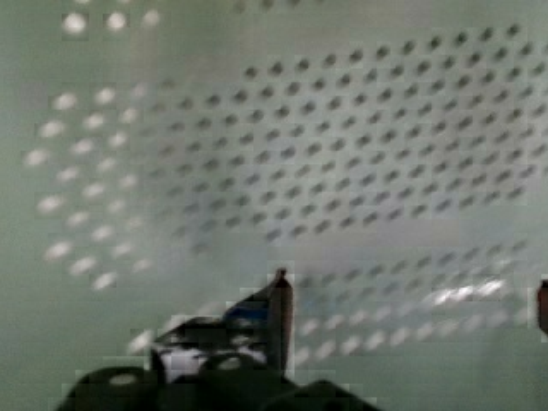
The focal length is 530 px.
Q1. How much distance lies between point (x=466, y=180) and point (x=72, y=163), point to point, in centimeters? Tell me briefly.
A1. The distance from point (x=466, y=180) to point (x=72, y=163) is 13.9 cm.

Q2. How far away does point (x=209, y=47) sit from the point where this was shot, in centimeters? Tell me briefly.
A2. In camera coordinates, point (x=209, y=47) has a depth of 18.1 cm.

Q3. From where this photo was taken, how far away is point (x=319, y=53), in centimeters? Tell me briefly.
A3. Point (x=319, y=53) sits 18.1 cm from the camera.

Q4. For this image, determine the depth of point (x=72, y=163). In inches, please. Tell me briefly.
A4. The estimated depth of point (x=72, y=163) from the camera is 7.4 in.

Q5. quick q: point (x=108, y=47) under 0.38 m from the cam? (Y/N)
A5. Y

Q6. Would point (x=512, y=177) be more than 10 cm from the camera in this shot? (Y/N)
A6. Y

